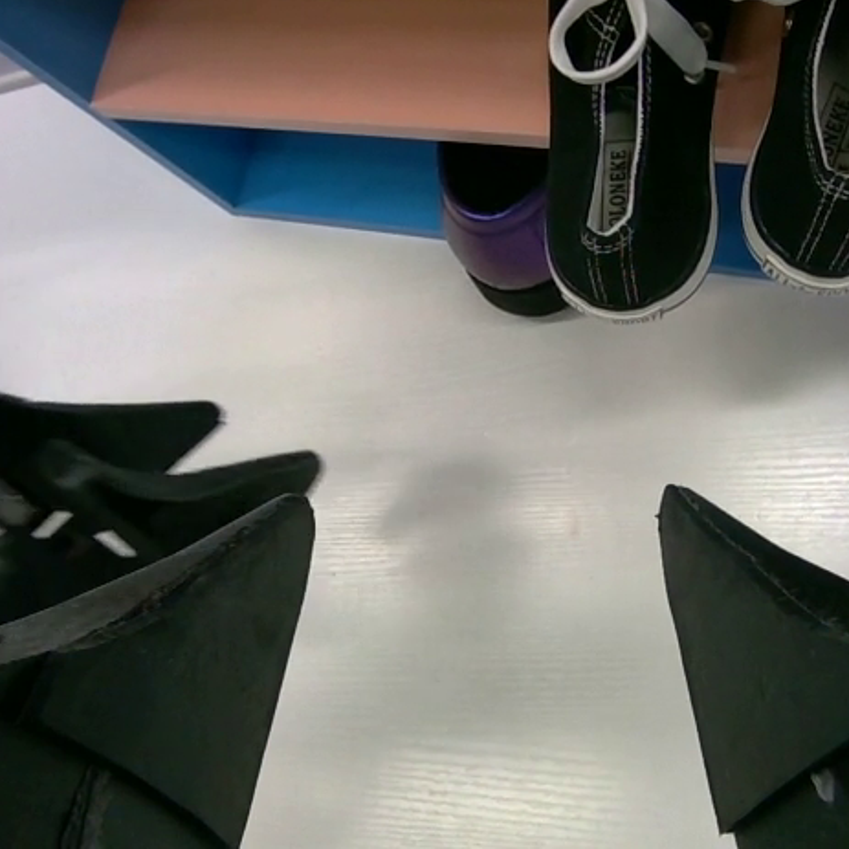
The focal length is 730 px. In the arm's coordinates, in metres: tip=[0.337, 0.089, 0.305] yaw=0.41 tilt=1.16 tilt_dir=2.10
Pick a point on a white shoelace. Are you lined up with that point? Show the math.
White shoelace: pixel (659, 22)
Spot straight below the gripper: (640, 574)
Offset right in the picture ≈ 0.042 m
Offset up in the picture ≈ 0.157 m
Picture right, in the arm's axes = (cos(yaw), sin(yaw)) = (cos(0.41), sin(0.41)) = (0.917, 0.399)
Picture up, in the arm's axes = (-sin(yaw), cos(yaw)) = (-0.399, 0.917)
Move = offset right × picture right + offset up × picture up = 0.042 × (0.917, 0.399) + 0.157 × (-0.399, 0.917) = (-0.024, 0.161) m
New position = tip + move = (0.337, 0.089) + (-0.024, 0.161) = (0.313, 0.250) m
Distance to move = √((-0.024)² + 0.161²) = 0.163 m
Lined up (within 0.02 m)? 0.163 ≥ 0.02, so no
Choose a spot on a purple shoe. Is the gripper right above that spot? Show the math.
Purple shoe: pixel (492, 184)
Spot straight below the gripper: (640, 574)
Offset right in the picture ≈ -0.046 m
Offset up in the picture ≈ 0.180 m
Picture right, in the arm's axes = (cos(yaw), sin(yaw)) = (cos(0.41), sin(0.41)) = (0.917, 0.399)
Picture up, in the arm's axes = (-sin(yaw), cos(yaw)) = (-0.399, 0.917)
Move = offset right × picture right + offset up × picture up = -0.046 × (0.917, 0.399) + 0.180 × (-0.399, 0.917) = (-0.114, 0.147) m
New position = tip + move = (0.337, 0.089) + (-0.114, 0.147) = (0.223, 0.236) m
Distance to move = √((-0.114)² + 0.147²) = 0.186 m
Lined up (within 0.02 m)? 0.186 ≥ 0.02, so no
